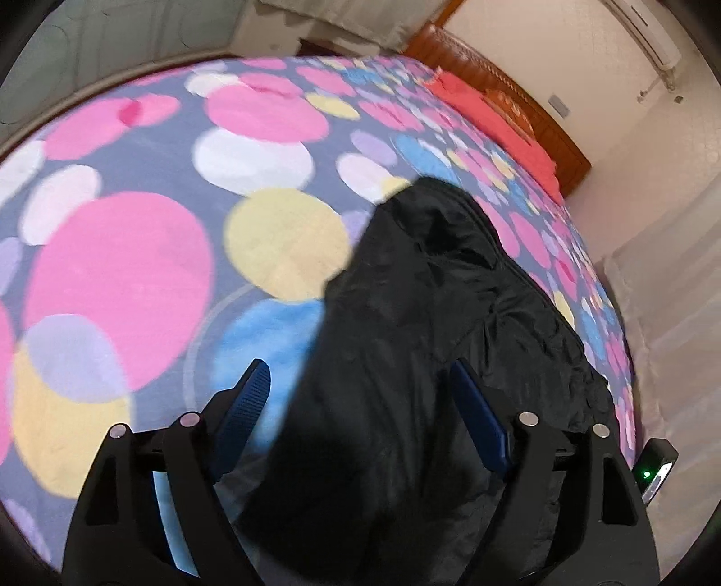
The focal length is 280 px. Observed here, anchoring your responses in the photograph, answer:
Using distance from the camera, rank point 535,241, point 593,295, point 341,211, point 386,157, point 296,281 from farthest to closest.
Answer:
point 593,295
point 535,241
point 386,157
point 341,211
point 296,281

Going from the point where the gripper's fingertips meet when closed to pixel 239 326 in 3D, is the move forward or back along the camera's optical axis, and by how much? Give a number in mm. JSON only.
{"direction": "forward", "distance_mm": 28}

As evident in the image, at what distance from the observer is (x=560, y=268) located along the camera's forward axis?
0.577m

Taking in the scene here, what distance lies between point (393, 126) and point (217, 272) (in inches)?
18.19

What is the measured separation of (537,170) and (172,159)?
1.528m

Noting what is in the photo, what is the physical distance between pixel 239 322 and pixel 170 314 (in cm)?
4.5

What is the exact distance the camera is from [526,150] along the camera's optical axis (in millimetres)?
1118

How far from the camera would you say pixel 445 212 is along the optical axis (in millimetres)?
196

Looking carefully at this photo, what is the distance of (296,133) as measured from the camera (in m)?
0.288

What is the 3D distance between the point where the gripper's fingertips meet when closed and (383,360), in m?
0.012

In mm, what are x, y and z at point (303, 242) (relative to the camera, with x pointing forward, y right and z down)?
(214, -45, -39)

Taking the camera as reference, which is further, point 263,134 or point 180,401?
point 263,134

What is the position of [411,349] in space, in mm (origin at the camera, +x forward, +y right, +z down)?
(143, 27, 30)

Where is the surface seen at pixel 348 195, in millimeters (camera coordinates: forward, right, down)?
(272, -12, -99)

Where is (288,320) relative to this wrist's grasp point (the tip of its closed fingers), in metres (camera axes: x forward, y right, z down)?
(0.047, -0.047, -0.016)

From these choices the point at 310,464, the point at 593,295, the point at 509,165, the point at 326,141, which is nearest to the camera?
the point at 310,464

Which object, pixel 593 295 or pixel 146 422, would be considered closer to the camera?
pixel 146 422

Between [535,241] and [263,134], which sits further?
[535,241]

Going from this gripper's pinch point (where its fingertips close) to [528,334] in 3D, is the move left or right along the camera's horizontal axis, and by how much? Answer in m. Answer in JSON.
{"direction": "right", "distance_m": 0.152}

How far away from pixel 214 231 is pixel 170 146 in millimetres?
119

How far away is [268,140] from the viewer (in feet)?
0.841

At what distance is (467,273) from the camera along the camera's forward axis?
210 mm

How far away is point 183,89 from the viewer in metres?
0.235

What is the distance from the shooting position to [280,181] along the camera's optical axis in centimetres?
23.6

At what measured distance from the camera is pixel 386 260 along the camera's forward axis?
168mm

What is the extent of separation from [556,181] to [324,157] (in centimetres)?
156.0

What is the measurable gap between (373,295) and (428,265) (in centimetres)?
6.0
